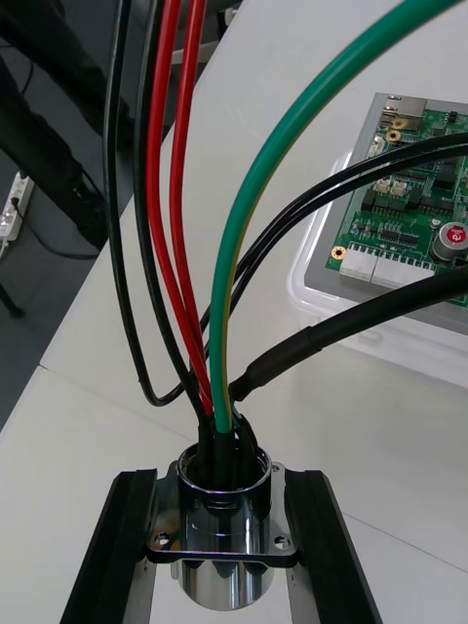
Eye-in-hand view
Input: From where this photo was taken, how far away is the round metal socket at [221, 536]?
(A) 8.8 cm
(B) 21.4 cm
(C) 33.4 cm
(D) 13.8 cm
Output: (A) 8.8 cm
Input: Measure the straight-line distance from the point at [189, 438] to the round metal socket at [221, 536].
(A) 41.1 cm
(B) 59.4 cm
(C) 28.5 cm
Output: (C) 28.5 cm
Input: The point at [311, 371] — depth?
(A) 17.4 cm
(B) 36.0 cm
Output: (B) 36.0 cm
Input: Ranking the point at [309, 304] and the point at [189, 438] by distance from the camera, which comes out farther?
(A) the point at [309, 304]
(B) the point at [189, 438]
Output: (B) the point at [189, 438]
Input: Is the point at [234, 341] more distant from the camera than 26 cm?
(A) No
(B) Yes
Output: (B) Yes
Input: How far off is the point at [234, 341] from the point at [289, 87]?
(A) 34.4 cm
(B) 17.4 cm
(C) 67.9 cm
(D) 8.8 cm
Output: (A) 34.4 cm
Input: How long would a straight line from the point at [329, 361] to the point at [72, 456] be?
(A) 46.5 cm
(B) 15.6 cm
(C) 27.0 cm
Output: (C) 27.0 cm
